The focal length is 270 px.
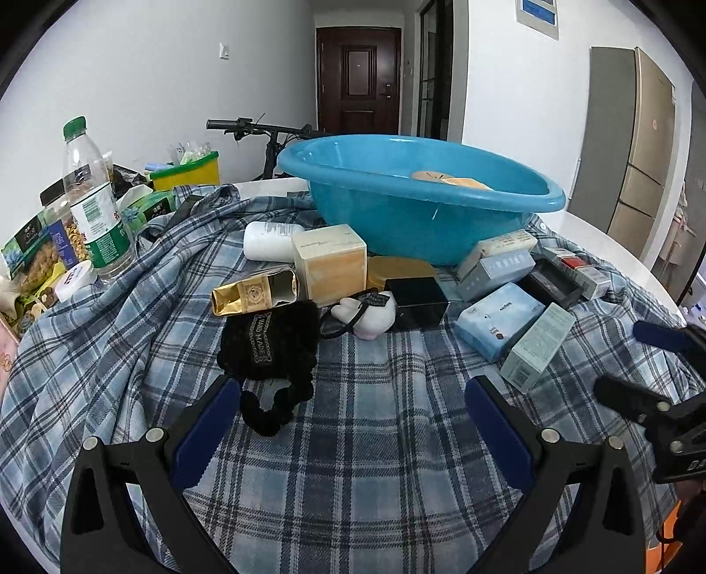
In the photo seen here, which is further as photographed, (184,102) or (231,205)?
(184,102)

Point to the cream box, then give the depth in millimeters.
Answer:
(330, 263), 198 millimeters

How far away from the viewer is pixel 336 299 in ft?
0.719

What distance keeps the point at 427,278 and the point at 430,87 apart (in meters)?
2.800

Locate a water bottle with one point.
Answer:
[95, 199]

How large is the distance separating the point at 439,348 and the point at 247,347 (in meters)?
0.131

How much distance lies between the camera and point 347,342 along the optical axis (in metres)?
0.191

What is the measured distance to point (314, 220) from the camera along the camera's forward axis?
32.9 centimetres

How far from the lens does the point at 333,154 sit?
36.6 cm

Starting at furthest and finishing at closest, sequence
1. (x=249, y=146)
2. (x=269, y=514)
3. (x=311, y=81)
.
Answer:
(x=311, y=81), (x=249, y=146), (x=269, y=514)

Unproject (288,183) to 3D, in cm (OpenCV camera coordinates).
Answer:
(-12.8, -22.7, 49.5)

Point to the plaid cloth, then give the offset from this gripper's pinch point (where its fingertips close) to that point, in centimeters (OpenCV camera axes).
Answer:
(353, 442), offset (0.1, 4.7, 0.8)

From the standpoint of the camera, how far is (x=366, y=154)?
0.399m

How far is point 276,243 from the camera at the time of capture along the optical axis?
24.5cm

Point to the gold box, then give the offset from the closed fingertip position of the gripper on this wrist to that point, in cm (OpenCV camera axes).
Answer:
(254, 294), offset (-6.0, -3.7, 2.9)

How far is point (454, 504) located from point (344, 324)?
14.5 cm

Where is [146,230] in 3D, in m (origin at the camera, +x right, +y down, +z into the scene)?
(-0.278, -0.091, 0.280)

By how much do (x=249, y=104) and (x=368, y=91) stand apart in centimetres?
277.1

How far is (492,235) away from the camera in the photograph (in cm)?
21.0

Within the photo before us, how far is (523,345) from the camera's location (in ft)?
0.498

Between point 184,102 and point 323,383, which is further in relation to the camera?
point 184,102

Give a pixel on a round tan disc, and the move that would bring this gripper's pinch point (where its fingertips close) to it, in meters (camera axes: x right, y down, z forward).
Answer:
(430, 175), offset (0.123, -0.228, 0.253)

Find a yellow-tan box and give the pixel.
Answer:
[470,183]
